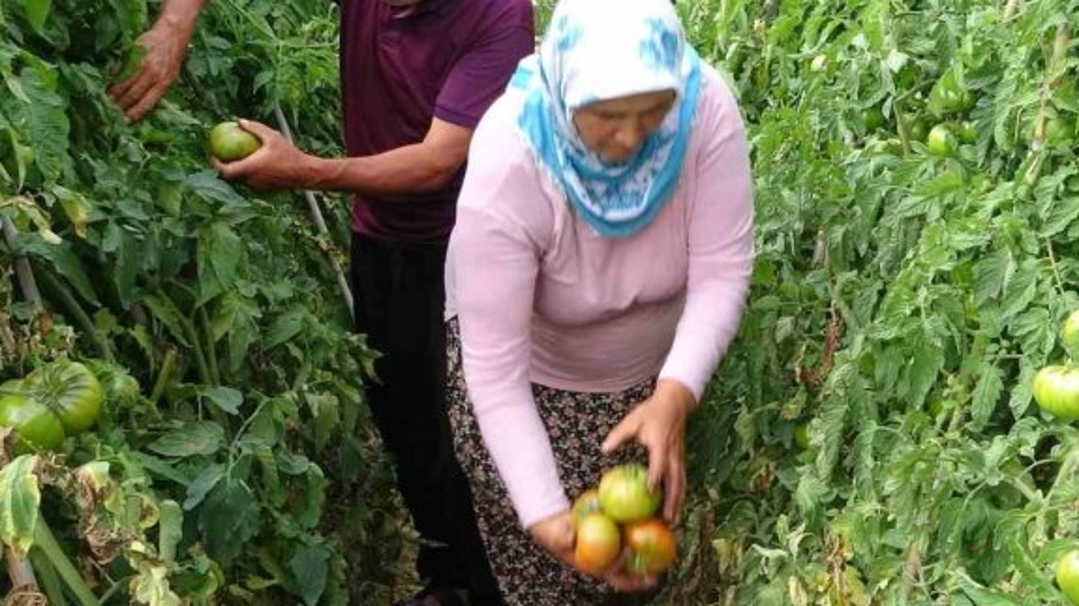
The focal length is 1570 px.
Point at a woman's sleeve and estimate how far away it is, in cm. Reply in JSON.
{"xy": [503, 318], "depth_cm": 249.8}
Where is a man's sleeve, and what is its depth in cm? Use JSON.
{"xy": [488, 62], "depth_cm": 298.1}
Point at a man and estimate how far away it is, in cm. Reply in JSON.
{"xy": [395, 175], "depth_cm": 296.6}
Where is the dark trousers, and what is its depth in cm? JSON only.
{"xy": [421, 413], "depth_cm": 337.6}
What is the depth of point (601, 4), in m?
2.283
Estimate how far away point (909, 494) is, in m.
2.410
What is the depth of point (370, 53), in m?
3.111
